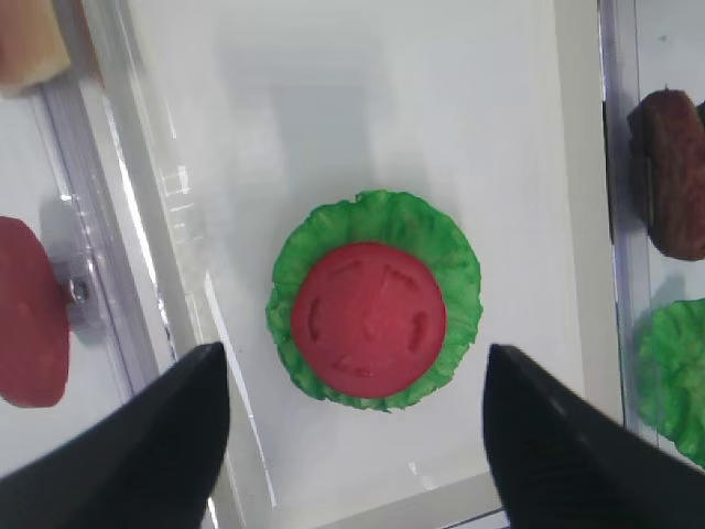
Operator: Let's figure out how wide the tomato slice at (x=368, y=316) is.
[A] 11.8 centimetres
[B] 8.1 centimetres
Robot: [B] 8.1 centimetres
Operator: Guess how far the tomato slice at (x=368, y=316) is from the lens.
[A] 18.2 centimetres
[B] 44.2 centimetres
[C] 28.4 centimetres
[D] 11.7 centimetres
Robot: [C] 28.4 centimetres
